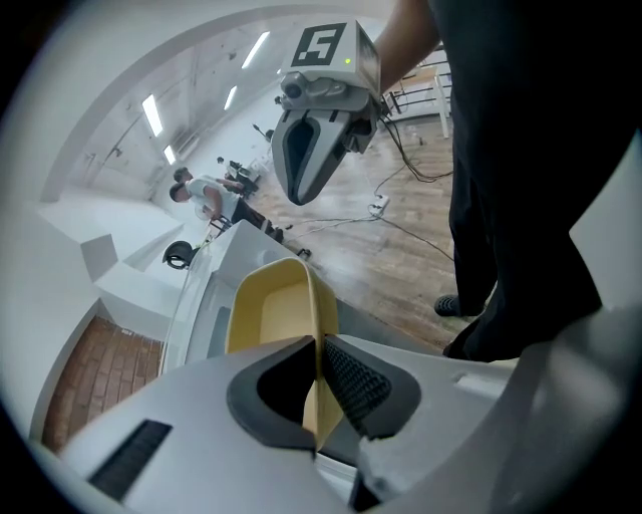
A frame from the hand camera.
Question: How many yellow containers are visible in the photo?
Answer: There is one yellow container.

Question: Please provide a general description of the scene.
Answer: A gripper with dark finger pads is holding the edge of a yellow container in a bright indoor room with a wooden floor. A person in dark trousers stands nearby holding another gripper device marked with a black-and-white pattern. Other people are visible in the background beneath ceiling lights.

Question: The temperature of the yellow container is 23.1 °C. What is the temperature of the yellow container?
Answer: 23.1 °C

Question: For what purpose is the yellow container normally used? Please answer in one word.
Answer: Storage

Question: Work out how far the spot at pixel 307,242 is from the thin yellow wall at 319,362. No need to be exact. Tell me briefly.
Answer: Around 171 centimetres, point to point.

